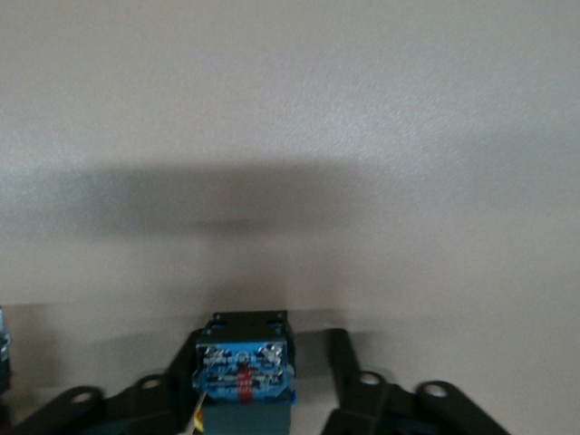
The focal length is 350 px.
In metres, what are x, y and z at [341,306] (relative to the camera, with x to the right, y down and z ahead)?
(0.021, 0.038, 0.153)

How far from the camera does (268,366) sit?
0.129 m

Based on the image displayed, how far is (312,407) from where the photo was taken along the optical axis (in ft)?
0.525

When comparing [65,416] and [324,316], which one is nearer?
[65,416]

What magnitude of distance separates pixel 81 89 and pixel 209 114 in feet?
0.173

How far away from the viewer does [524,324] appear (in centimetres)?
15.4

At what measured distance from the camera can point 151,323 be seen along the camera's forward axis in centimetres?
15.5

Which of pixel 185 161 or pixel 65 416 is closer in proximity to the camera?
pixel 65 416

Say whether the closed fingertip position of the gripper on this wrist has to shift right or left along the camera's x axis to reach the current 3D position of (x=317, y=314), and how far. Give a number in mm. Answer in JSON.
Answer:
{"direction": "right", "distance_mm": 22}

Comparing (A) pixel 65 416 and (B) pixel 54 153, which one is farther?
(B) pixel 54 153

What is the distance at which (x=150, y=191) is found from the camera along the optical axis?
0.480 ft

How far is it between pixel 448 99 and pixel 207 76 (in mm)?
97

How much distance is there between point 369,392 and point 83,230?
0.425ft

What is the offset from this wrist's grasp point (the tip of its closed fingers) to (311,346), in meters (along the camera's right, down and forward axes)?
(0.019, -0.003, -0.008)

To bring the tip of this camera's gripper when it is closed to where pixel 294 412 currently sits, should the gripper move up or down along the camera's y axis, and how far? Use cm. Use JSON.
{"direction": "down", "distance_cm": 3.0}

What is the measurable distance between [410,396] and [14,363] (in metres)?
0.171

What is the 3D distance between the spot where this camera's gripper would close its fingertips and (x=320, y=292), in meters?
0.038

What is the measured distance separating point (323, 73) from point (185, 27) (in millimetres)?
57

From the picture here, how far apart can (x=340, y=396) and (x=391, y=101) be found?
114 mm

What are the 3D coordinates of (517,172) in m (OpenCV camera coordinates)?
(0.093, -0.019, 0.144)

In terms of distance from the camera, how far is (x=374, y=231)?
0.486 feet

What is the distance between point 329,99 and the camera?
0.140 m

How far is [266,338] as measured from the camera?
13.1cm

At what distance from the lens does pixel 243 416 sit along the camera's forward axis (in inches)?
5.08

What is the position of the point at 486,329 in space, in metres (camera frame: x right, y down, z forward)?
(0.086, 0.049, 0.154)
